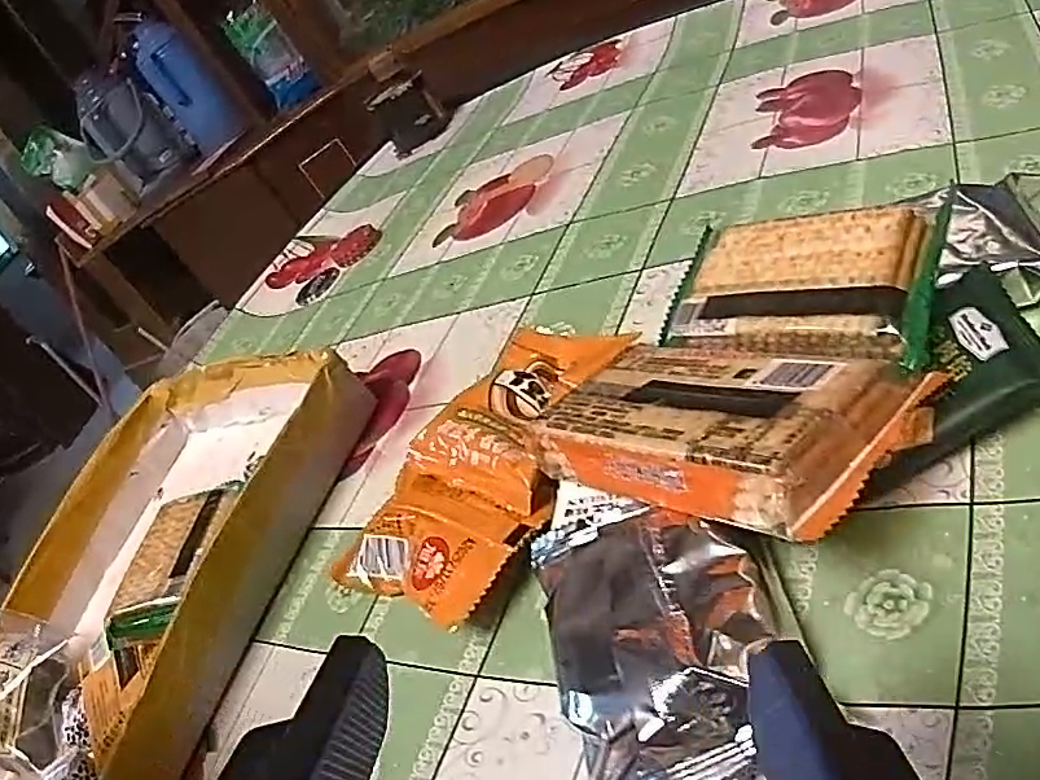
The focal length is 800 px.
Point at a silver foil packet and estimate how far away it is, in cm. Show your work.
Location: (657, 605)
Edge pixels: (555, 665), (790, 618)
Apparent size = √((790 − 555)² + (665 − 618)²) = 240 px
Physical size ≈ 6.0 cm
Depth = focal length × physical size / apparent size = 800 × 6.0 / 240 = 20.0 cm
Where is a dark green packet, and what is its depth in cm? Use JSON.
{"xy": [981, 336], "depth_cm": 19.9}
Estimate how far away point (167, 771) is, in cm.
26.2
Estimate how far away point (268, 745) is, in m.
0.09
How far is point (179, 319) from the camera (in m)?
2.13
